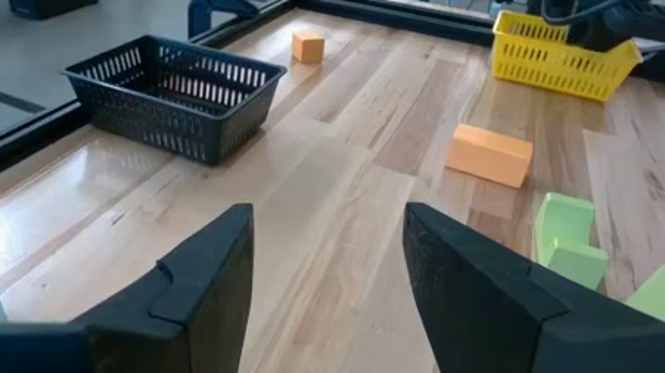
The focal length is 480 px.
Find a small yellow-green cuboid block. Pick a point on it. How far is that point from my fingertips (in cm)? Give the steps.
Where the fingertips would meet: at (336, 227), depth ≈ 11.0 cm
Small yellow-green cuboid block: at (569, 257), depth ≈ 27.9 cm
Ahead = object depth − fingertip depth = 27.9 − 11.0 = 16.9 cm
Right of the fingertips ≈ 15.3 cm
Down from the fingertips ≈ 4.7 cm
Total distance = √(ahead² + right² + down²) = √(16.9² + 15.3² + 4.7²) = 23.3 cm
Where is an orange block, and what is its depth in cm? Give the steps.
Pixel: (490, 155)
Edge pixels: (483, 177), (496, 133)
Size in the image = √((496 − 483)² + (177 − 133)²) = 46 px
Physical size ≈ 3.7 cm
Depth = focal length × physical size ÷ size in the image = 480 × 3.7 ÷ 46 = 38.6 cm
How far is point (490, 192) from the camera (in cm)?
37.3
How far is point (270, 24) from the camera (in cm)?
69.3
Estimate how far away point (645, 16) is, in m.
0.425
